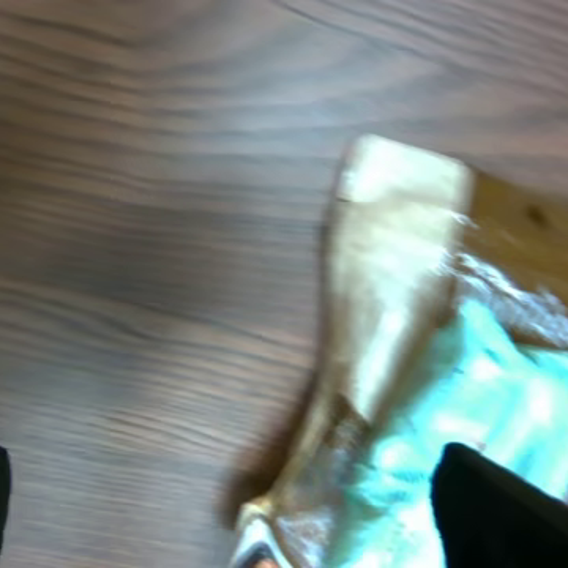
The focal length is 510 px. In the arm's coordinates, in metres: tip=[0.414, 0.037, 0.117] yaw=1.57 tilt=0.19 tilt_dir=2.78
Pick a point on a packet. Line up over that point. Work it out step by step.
Packet: at (458, 250)
Where the gripper would land: (190, 282)
Offset right in the picture ≈ 0.107 m
Offset up in the picture ≈ 0.016 m
Picture right, in the arm's axes = (cos(yaw), sin(yaw)) = (cos(1.57), sin(1.57)) = (0.001, 1.000)
Picture up, in the arm's axes = (-sin(yaw), cos(yaw)) = (-1.000, 0.001)
Move = offset right × picture right + offset up × picture up = 0.107 × (0.001, 1.000) + 0.016 × (-1.000, 0.001) = (-0.016, 0.107) m
Goal = tip + move = (0.414, 0.037) + (-0.016, 0.107) = (0.398, 0.144) m
Length of the move = √((-0.016)² + 0.107²) = 0.108 m
Lined up before moving (within 0.02 m)? 0.108 ≥ 0.02, so no
